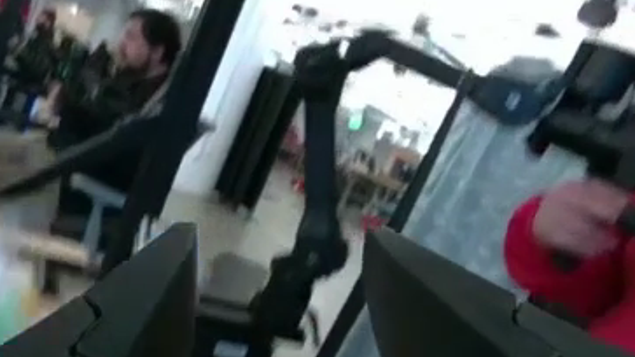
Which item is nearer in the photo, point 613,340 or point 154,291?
point 154,291

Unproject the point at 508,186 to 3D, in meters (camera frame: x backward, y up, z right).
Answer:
(-2.364, -0.028, 0.735)

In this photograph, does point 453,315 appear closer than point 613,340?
Yes

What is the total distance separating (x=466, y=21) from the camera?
4.362 metres

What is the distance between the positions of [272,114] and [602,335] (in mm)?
4920

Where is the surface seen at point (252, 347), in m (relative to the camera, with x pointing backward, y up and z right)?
(-0.758, -0.225, -0.088)

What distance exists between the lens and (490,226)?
2365 mm

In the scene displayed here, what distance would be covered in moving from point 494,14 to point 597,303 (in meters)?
3.892

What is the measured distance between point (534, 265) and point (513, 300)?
2.437ft

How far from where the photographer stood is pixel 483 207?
2.416 m

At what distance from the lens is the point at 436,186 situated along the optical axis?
2676mm

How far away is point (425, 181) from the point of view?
274.2 cm

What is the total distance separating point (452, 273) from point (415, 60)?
678mm

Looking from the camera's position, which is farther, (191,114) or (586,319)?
(586,319)

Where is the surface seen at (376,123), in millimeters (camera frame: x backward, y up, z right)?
(-5079, 485, 497)

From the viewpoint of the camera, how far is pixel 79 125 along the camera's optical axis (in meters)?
1.708

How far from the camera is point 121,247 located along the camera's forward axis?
2.125 ft

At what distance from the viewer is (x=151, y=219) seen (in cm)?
65.2

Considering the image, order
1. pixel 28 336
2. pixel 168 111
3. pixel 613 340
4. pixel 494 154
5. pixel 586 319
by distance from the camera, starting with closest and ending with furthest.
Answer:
1. pixel 28 336
2. pixel 168 111
3. pixel 613 340
4. pixel 586 319
5. pixel 494 154

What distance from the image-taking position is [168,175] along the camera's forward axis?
0.652m

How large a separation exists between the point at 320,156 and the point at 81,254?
34.8 centimetres

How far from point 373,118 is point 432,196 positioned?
2487 mm

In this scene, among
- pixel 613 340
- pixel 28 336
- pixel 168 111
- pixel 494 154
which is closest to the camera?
pixel 28 336
